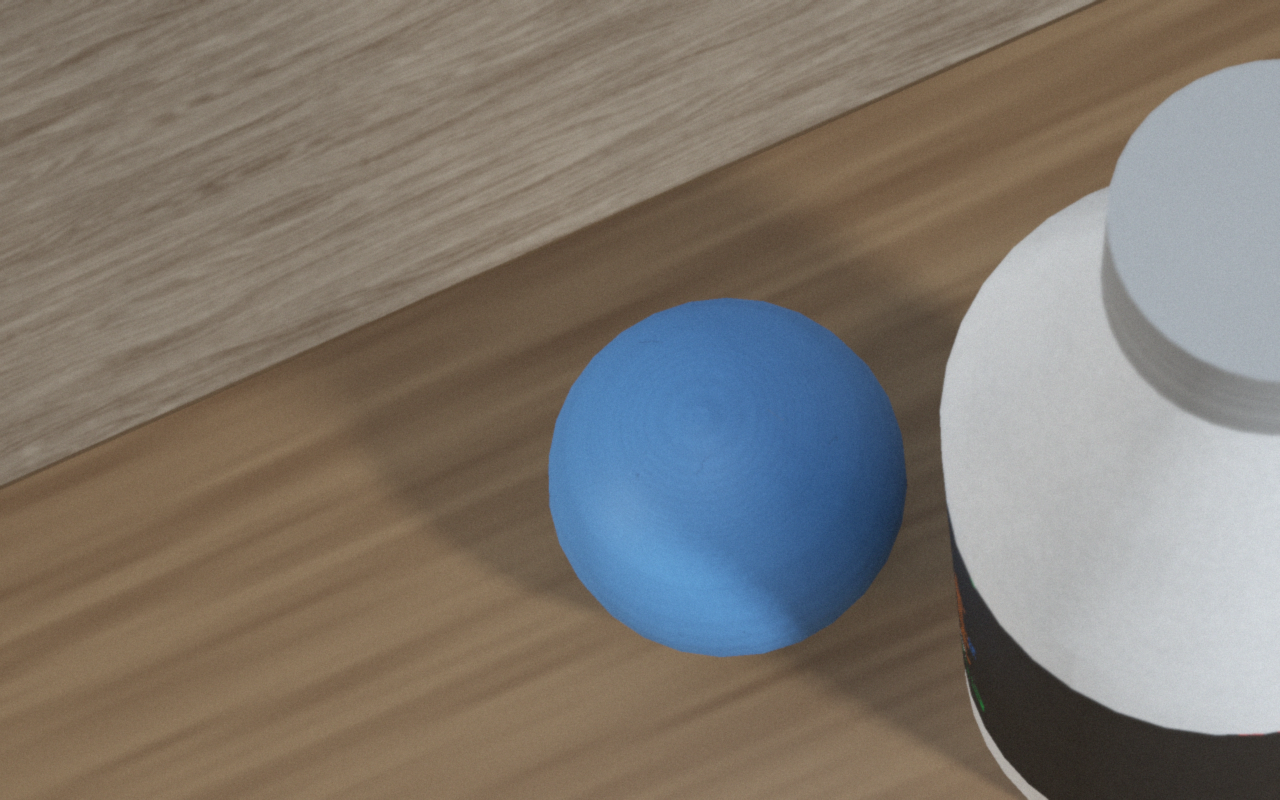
Prompt: What's the grasp width for the ball, in cm? Reply in plain English.
Response: Looks like 5.5cm.

Prompt: the depth at the ball, in cm? Reply in plain English.
Response: The ball sits about 28.2cm away.

